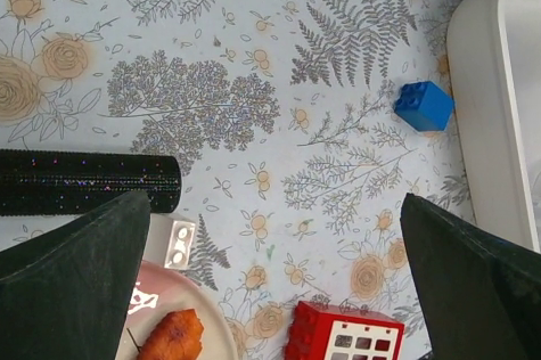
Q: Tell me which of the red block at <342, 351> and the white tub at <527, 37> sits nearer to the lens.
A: the red block
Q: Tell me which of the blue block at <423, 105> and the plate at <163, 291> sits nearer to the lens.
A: the plate
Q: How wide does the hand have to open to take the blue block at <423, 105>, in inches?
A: 2.0 in
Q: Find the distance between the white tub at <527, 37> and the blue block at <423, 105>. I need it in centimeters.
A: 22.4 cm
